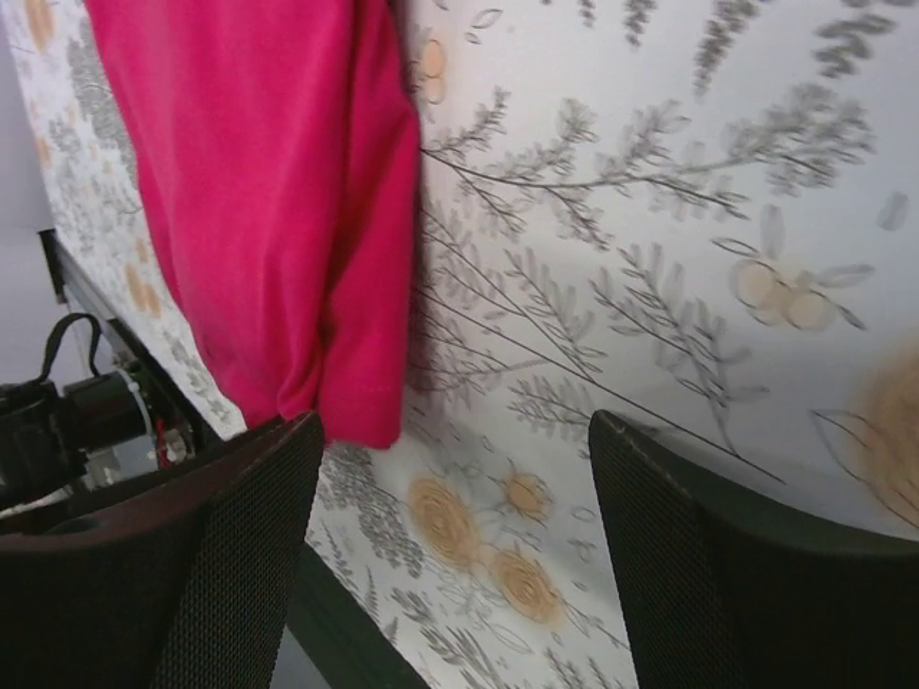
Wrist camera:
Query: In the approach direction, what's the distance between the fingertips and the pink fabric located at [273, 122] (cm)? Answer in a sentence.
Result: The pink fabric is 8.0 centimeters ahead.
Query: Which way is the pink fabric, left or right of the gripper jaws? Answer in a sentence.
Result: I'd say left.
